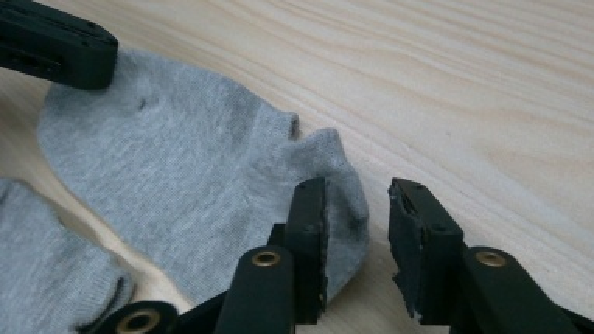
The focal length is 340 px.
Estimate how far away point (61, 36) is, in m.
0.137
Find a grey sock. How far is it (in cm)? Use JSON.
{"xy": [179, 156], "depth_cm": 13.4}
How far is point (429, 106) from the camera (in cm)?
14.2
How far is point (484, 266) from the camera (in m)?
0.066
